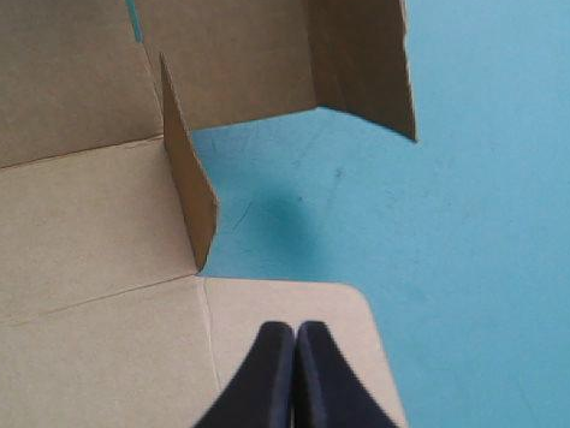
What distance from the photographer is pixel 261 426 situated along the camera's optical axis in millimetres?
81

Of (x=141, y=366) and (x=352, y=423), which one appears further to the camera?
(x=141, y=366)

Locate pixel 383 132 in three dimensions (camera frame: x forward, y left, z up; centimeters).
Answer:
(46.6, -7.7, 6.4)

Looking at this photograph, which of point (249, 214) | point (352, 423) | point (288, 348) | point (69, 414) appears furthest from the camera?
point (249, 214)

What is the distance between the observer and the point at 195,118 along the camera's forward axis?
1.255ft

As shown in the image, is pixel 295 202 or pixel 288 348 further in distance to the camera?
pixel 295 202

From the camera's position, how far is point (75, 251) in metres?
0.37

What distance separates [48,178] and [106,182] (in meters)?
0.04

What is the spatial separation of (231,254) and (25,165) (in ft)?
0.47

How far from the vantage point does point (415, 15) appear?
531 mm

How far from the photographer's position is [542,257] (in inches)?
17.11

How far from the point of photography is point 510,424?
37.4 cm

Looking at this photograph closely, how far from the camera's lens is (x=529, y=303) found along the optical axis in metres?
0.42

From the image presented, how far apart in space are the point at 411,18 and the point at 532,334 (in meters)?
0.29

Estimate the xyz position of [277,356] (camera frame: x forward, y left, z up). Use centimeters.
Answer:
(10.1, 0.1, -2.4)

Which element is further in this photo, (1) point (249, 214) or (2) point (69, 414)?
(1) point (249, 214)

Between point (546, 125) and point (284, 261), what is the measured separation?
10.16 inches

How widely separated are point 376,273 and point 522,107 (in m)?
0.21

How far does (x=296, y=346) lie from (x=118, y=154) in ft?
1.03

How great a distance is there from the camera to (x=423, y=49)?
51.3cm

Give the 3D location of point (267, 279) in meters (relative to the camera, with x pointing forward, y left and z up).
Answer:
(0.396, 0.012, -0.044)

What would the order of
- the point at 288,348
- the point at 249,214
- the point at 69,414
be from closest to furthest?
the point at 288,348, the point at 69,414, the point at 249,214

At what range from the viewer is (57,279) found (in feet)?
1.20
